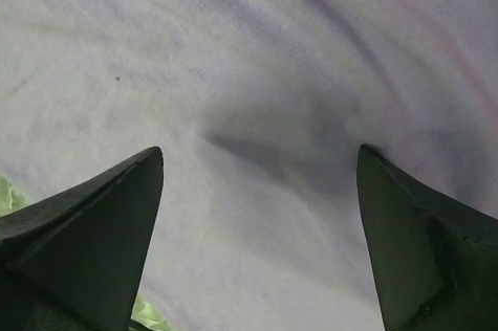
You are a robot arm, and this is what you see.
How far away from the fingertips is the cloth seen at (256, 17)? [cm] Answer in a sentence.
The distance from the fingertips to the cloth is 5.0 centimeters.

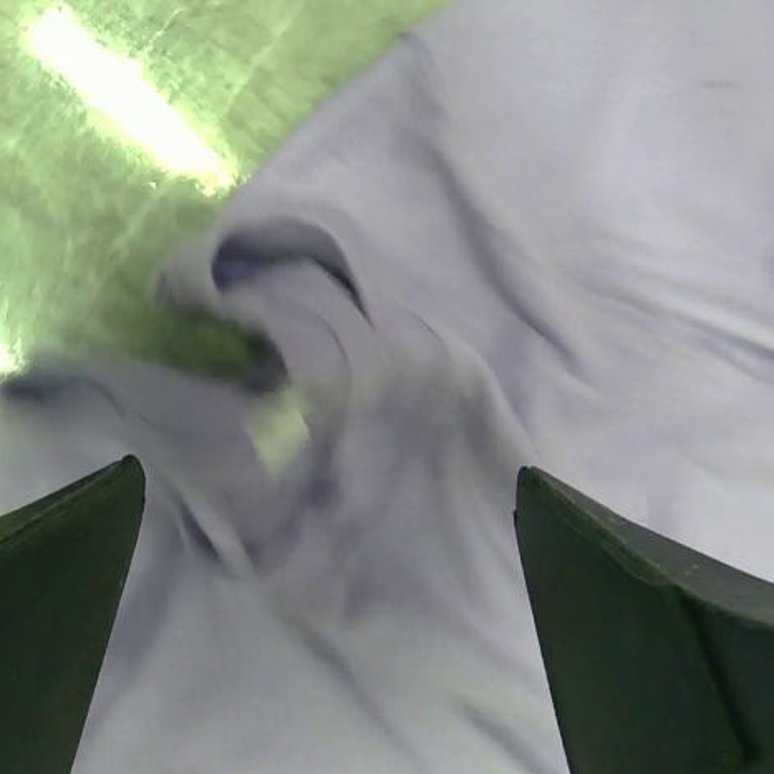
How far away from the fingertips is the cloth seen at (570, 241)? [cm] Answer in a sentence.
The distance from the fingertips to the cloth is 12.6 centimeters.

